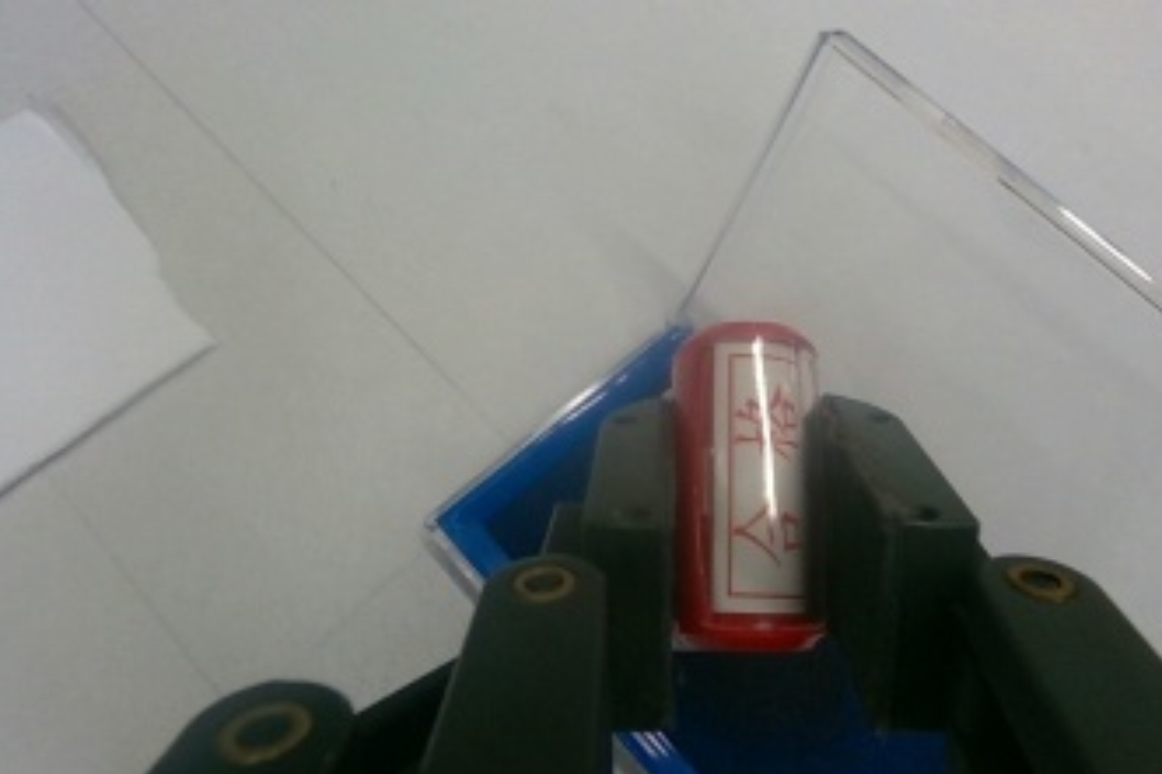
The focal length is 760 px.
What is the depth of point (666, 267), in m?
0.23
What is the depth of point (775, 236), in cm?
19.9
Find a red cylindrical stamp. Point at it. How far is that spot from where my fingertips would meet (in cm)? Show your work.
Where the fingertips would meet: at (737, 463), depth ≈ 11.2 cm
Red cylindrical stamp: at (747, 481), depth ≈ 9.6 cm
Forward = object depth − fingertip depth = 9.6 − 11.2 = -1.6 cm
Right of the fingertips ≈ 0.0 cm
Down from the fingertips ≈ 0.1 cm
Total distance = √(forward² + right² + down²) = √((-1.6)² + 0.0² + 0.1²) = 1.6 cm
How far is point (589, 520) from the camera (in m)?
0.08
